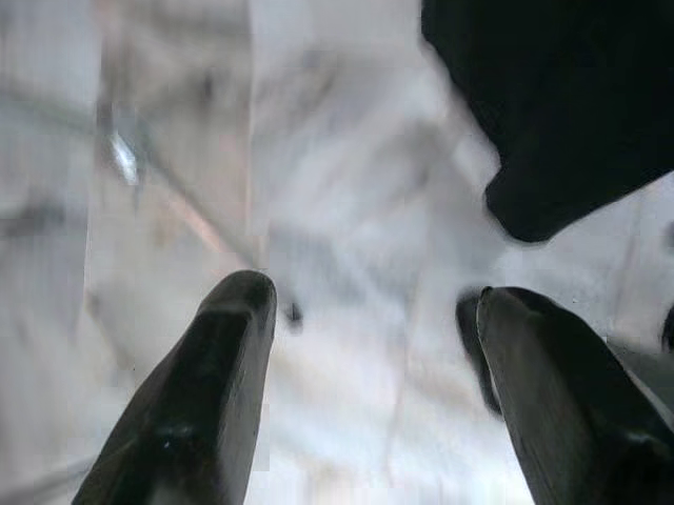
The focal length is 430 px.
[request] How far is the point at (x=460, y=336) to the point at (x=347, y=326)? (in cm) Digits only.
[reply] 16.1
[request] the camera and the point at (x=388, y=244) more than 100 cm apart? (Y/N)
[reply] N
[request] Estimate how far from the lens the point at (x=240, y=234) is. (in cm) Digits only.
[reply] 67.7
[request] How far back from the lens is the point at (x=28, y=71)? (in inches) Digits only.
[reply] 32.1
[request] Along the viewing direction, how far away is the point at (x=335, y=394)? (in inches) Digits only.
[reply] 24.4
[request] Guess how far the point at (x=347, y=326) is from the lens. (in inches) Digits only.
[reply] 24.6
